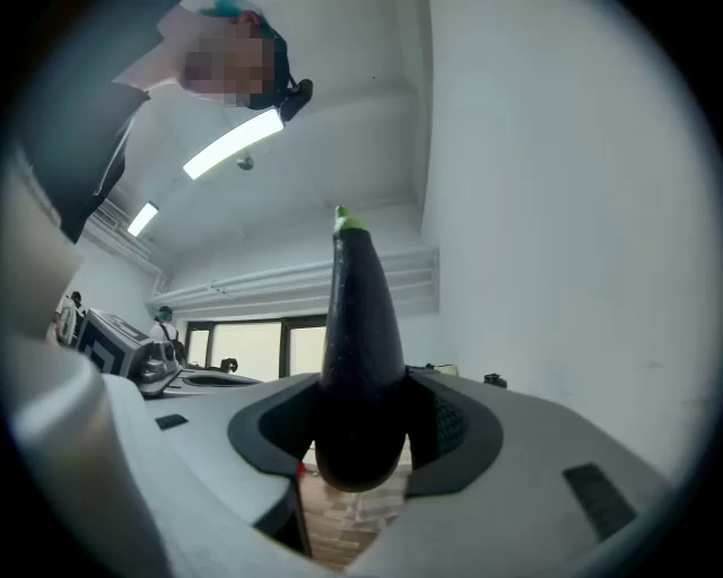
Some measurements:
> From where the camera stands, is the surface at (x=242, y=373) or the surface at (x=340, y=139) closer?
surface at (x=340, y=139)
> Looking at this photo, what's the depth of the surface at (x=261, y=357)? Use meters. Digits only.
2.33
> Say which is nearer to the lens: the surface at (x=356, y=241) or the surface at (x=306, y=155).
surface at (x=356, y=241)
